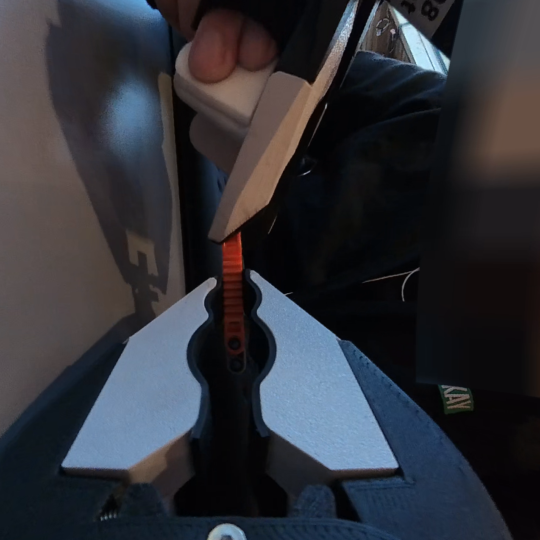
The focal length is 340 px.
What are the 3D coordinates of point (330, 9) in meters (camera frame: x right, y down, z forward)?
(0.019, -0.084, 0.126)

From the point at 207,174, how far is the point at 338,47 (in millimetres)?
123

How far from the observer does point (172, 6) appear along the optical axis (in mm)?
171

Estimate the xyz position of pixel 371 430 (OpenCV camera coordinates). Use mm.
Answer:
(21, 34, 70)

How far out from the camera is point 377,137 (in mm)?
378

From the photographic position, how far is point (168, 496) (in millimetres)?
66

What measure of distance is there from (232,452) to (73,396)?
11.5 cm

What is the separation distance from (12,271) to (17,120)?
0.151 ft

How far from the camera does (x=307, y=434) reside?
6.8 centimetres

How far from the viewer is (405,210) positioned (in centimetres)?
34.5

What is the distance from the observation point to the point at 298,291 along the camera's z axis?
0.32m

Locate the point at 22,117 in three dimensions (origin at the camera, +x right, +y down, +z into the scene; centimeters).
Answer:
(-7.2, -4.3, 9.7)

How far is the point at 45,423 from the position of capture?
2.56 inches

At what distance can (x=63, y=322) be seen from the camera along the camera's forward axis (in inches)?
3.58

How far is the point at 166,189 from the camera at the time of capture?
207mm
